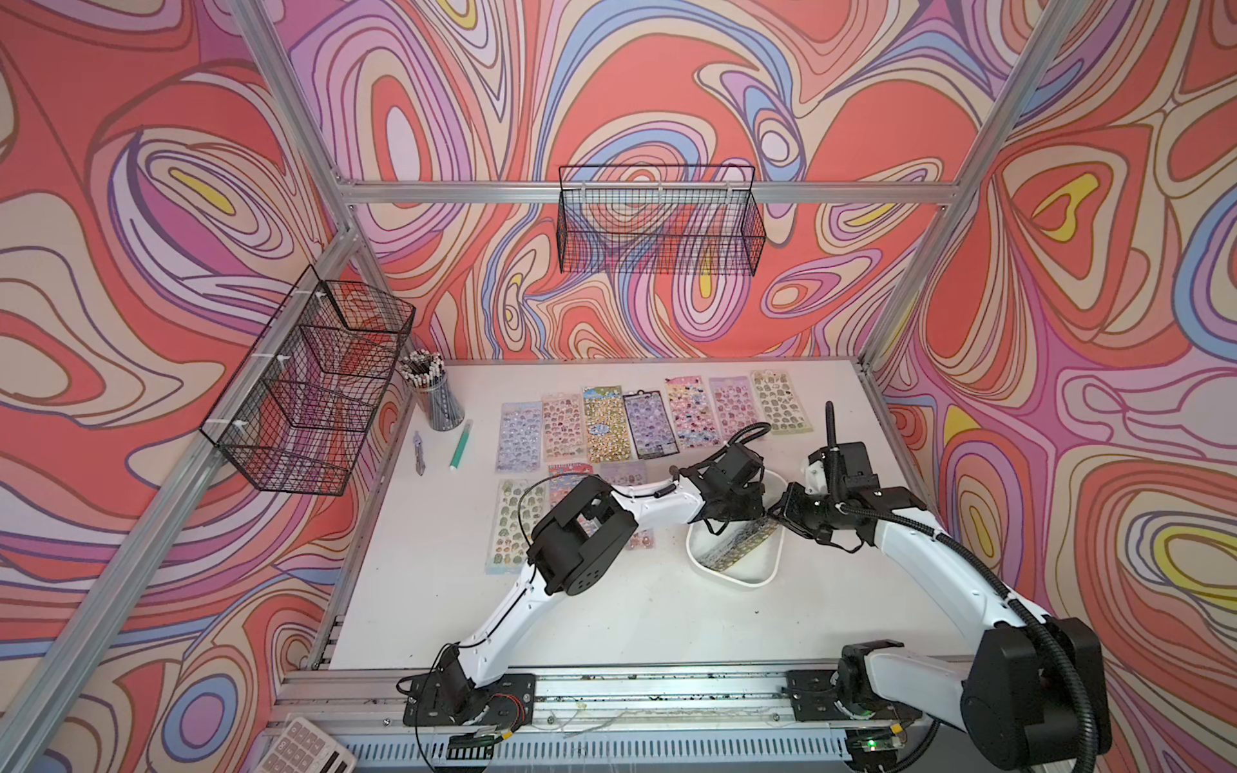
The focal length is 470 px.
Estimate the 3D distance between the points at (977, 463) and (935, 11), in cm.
75.6
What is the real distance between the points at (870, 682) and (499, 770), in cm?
54.5
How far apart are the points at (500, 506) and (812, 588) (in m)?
0.619
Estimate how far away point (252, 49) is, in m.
0.715
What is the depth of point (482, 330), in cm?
118.9
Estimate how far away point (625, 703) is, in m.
0.753
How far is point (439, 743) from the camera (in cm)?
71.6
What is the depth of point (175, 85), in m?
0.590
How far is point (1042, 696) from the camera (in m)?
0.404
